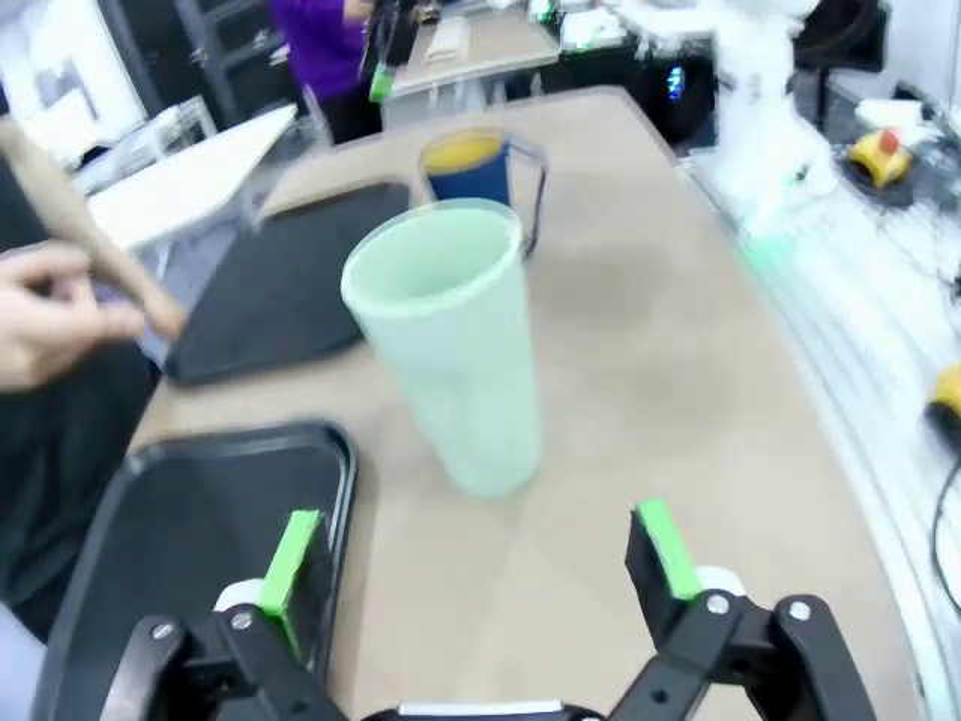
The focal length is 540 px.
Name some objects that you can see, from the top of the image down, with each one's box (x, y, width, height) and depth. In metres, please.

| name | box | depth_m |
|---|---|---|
| white table | [392, 11, 168, 87] | 1.786 |
| white table | [134, 89, 789, 632] | 0.376 |
| white table | [89, 105, 207, 144] | 1.063 |
| blue mug | [420, 129, 128, 126] | 0.489 |
| black tray | [165, 183, 245, 203] | 0.570 |
| light green cup | [341, 200, 201, 297] | 0.311 |
| black tray | [33, 421, 324, 300] | 0.372 |

